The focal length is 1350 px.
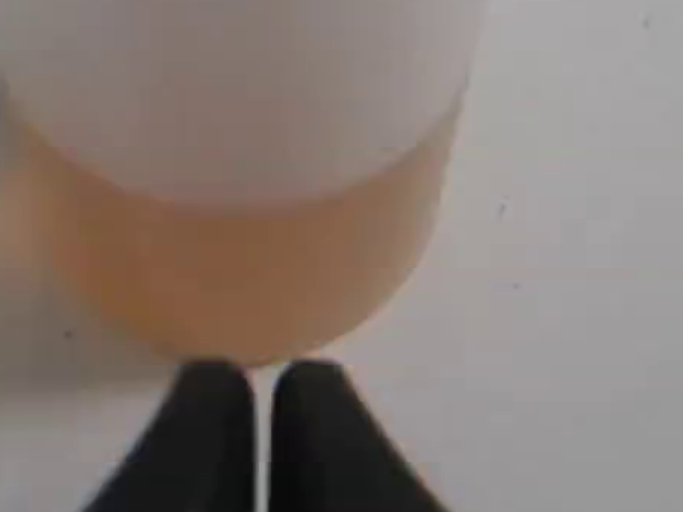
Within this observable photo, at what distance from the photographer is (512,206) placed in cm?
24.7

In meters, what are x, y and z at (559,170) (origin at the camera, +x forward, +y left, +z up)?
(0.252, -0.040, 0.016)

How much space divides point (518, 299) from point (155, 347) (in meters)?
0.064

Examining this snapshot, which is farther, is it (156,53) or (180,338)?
(180,338)

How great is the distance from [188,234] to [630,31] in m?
0.121

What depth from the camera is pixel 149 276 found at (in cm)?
20.0

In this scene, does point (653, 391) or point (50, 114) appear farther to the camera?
point (653, 391)

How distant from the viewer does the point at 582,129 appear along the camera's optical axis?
0.842 feet

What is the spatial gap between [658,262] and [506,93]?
4.2 centimetres

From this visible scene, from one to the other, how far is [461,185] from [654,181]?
36 millimetres

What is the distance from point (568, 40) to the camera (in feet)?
0.873

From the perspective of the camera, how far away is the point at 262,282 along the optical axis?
200 mm

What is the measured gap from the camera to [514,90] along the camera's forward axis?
25.9 cm

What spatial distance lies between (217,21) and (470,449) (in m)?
0.107

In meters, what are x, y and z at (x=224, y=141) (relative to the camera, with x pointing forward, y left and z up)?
(0.163, 0.014, 0.014)

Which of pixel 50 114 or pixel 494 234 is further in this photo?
pixel 494 234

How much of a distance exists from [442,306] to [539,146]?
0.127 feet

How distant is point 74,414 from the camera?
0.222 metres

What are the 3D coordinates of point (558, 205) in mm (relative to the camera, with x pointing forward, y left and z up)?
(249, -39, 9)

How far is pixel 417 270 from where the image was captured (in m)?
0.240

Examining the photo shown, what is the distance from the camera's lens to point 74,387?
224 millimetres
